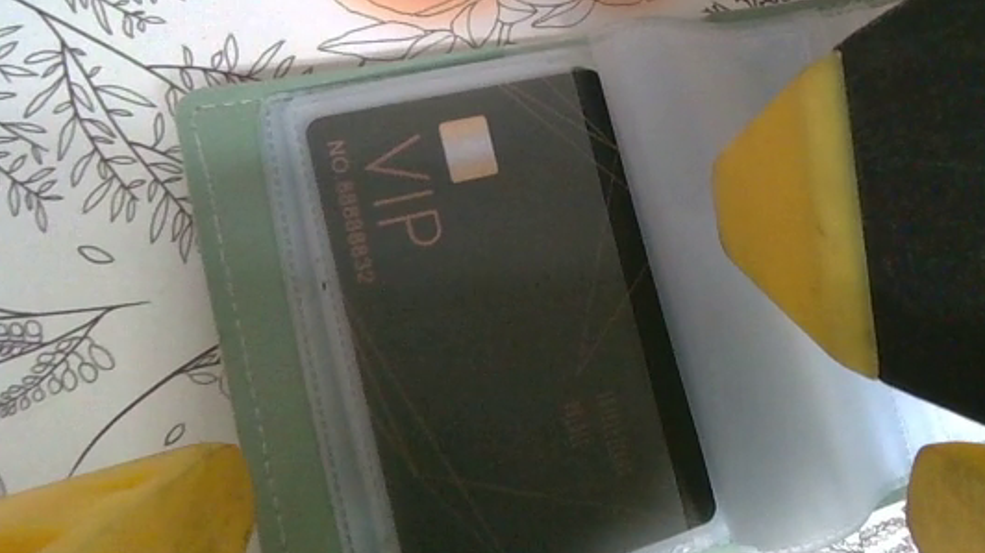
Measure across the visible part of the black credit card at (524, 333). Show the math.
Physical size ≈ 5.4 cm
Opposite edges: (361, 373), (658, 302)
Size in pixels = sqrt((658 - 361)^2 + (373 - 302)^2) = 305 px
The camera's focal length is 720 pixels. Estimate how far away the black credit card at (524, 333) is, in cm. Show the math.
Distance = focal length * physical size / size in pixels = 720 * 5.4 / 305 = 12.7 cm
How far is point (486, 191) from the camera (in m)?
0.129
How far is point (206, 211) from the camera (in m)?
0.122
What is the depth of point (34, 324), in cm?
12.0
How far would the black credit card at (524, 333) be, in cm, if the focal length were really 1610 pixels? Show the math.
Distance = focal length * physical size / size in pixels = 1610 * 5.4 / 305 = 28.5 cm
